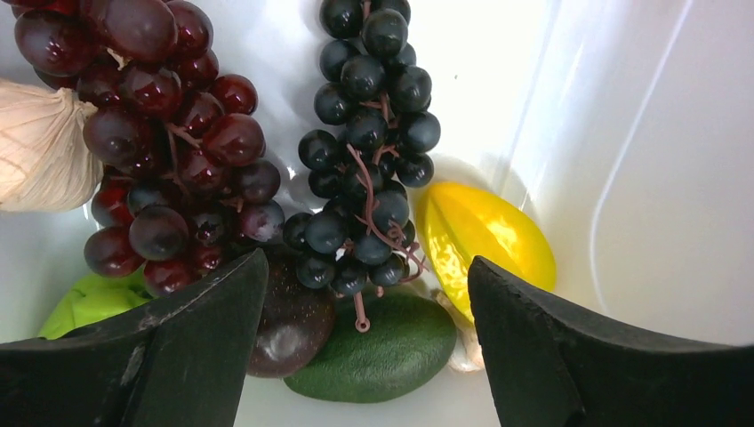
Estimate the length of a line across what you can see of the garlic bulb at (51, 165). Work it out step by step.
Real size: about 4.2 cm
Edges: (51, 90), (51, 211)
Size in the image = 211 - 90 = 121 px
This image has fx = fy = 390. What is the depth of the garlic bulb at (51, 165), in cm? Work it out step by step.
Distance = focal length * real size / size in the image = 390 * 4.2 / 121 = 13.5 cm
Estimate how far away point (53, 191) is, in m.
0.134
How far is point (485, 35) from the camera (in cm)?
18.2
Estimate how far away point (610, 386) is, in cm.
6.1
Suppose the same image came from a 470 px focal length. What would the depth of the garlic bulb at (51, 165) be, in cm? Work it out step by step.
Distance = focal length * real size / size in the image = 470 * 4.2 / 121 = 16.3 cm
